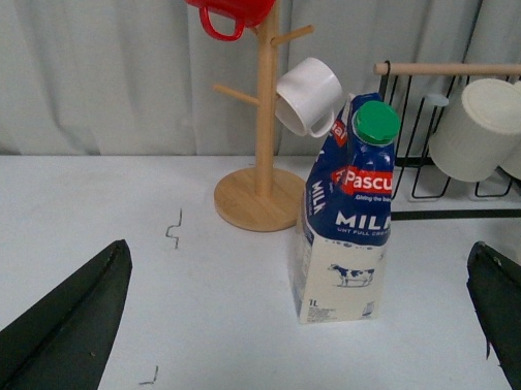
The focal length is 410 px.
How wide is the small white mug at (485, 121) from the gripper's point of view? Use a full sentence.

The small white mug at (485, 121) has a width of 7.9 centimetres.

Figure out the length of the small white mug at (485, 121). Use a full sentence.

A ruler laid along the small white mug at (485, 121) would read about 11.6 centimetres.

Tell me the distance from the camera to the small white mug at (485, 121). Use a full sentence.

The small white mug at (485, 121) sits 41.5 centimetres from the camera.

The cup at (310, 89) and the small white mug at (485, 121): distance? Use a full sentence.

distance from the cup at (310, 89) to the small white mug at (485, 121) is roughly 18.2 centimetres

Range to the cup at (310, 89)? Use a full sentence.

Along the camera's viewing axis, the cup at (310, 89) is 46.3 centimetres out.

